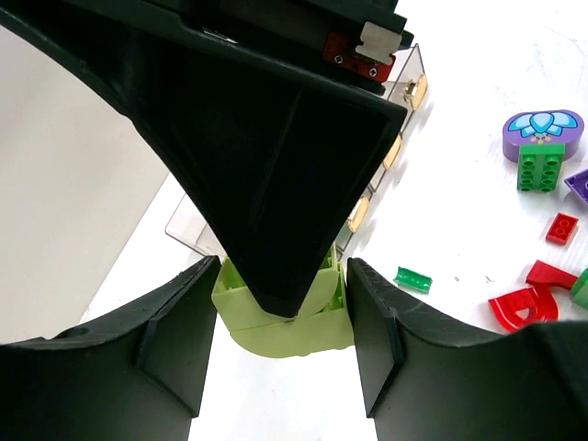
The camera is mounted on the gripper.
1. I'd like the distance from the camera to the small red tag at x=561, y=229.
About 31.1 centimeters from the camera.
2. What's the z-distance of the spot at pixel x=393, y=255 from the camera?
Approximately 38.2 centimeters.
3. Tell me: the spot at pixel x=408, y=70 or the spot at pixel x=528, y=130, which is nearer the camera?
It looks like the spot at pixel x=528, y=130 is nearer.
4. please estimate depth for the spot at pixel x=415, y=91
Depth: 40.0 centimeters.
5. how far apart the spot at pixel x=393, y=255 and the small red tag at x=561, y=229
15.0 centimeters
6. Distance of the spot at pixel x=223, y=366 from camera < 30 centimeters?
no
